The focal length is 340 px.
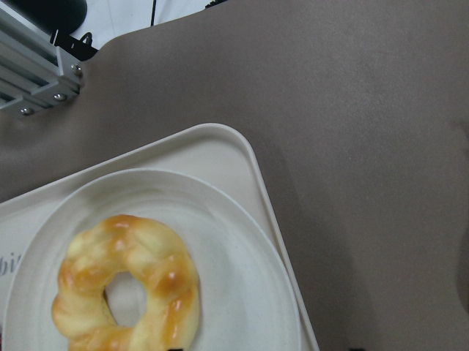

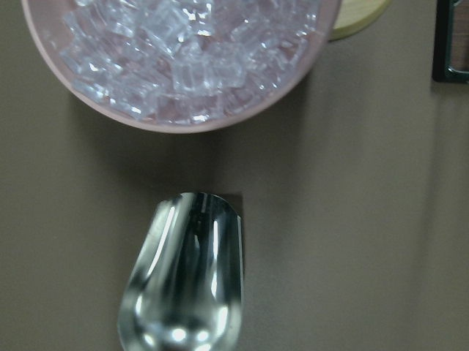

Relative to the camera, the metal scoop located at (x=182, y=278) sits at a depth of 0.287 meters.
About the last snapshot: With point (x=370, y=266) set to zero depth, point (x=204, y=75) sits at -0.066 meters.
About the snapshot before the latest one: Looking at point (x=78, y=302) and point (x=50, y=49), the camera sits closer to point (x=78, y=302).
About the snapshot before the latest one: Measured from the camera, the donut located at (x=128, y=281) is 0.239 meters away.
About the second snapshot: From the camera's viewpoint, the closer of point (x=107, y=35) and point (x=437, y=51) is point (x=107, y=35).
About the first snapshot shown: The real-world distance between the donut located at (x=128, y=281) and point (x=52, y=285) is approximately 0.058 meters.
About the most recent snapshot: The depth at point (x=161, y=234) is 0.288 meters.
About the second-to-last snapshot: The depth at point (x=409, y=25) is 0.226 meters.
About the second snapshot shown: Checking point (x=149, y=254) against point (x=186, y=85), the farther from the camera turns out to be point (x=149, y=254).
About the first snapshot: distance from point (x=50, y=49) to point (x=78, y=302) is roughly 0.186 meters
